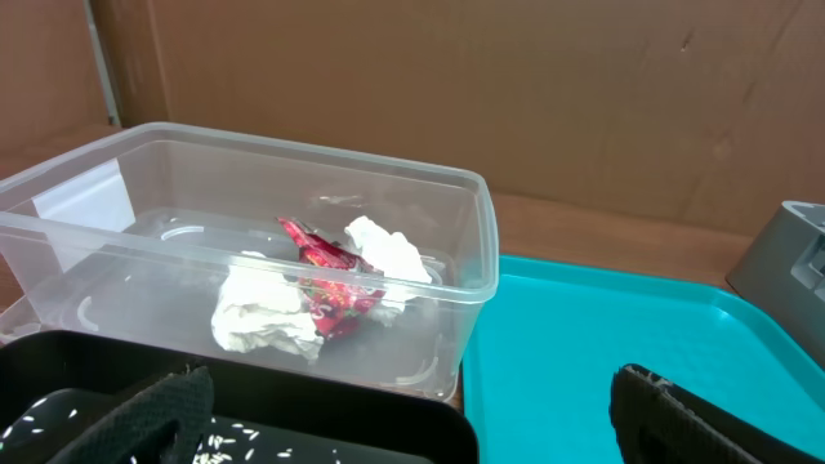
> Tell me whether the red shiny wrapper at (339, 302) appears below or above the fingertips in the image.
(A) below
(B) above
(B)
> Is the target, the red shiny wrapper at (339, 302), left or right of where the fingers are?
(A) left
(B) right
(A)
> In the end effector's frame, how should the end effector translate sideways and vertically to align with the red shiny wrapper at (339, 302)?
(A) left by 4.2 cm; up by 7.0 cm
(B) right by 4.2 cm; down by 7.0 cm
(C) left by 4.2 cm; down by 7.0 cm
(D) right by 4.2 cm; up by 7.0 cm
(C)
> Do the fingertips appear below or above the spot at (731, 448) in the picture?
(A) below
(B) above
(B)
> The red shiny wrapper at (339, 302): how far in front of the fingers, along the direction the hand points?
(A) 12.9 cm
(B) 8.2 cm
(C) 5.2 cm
(A)
